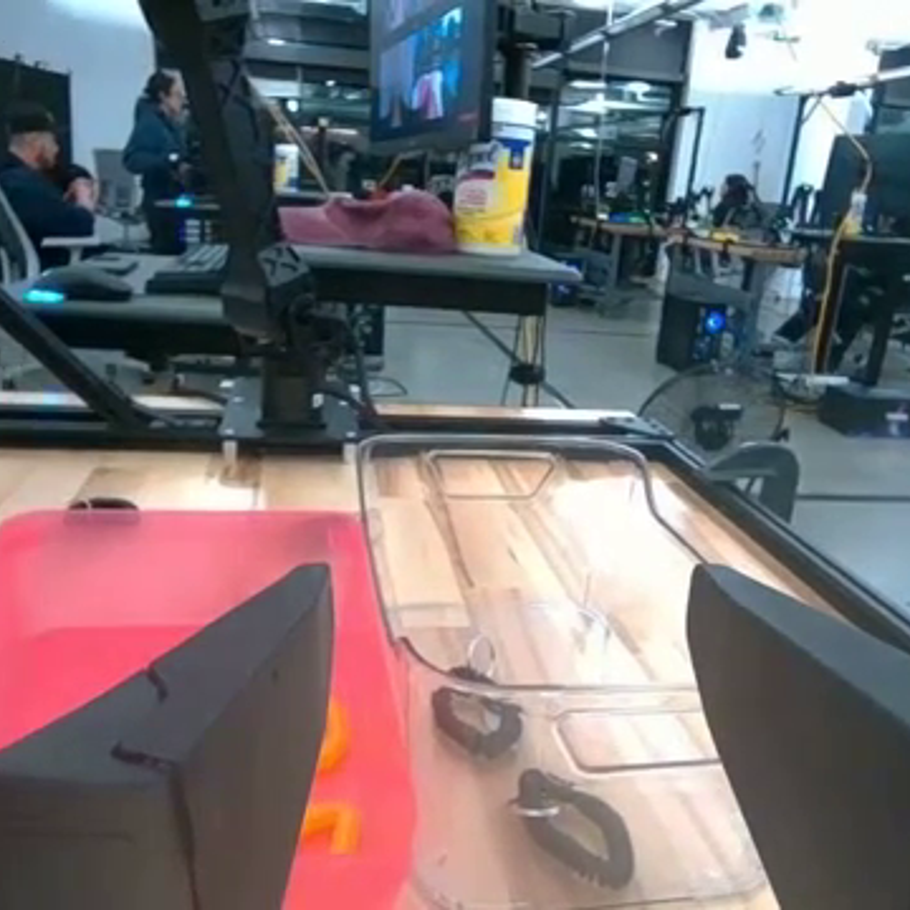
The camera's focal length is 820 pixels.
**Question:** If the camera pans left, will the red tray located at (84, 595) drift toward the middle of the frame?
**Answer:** Yes.

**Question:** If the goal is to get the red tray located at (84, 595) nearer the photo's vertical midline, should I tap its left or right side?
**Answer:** Left.

